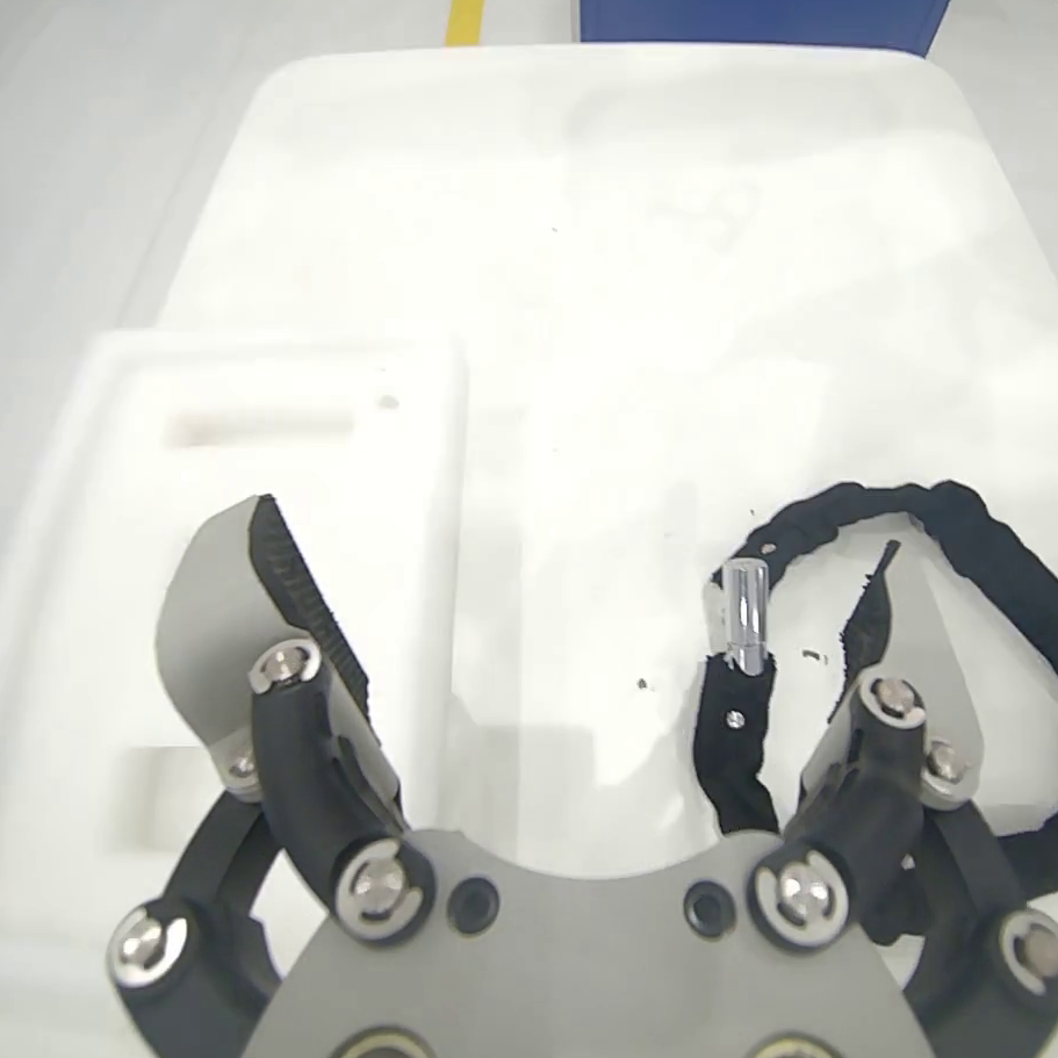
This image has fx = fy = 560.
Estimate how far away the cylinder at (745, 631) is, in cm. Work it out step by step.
True size ≈ 5.0 cm
Edges: (745, 558), (745, 673)
Apparent size = 673 - 558 = 115 px
Distance = focal length * true size / apparent size = 560 * 5.0 / 115 = 24.3 cm
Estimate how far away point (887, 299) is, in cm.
35.3
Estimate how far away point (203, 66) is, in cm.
147.0
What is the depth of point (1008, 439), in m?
0.31
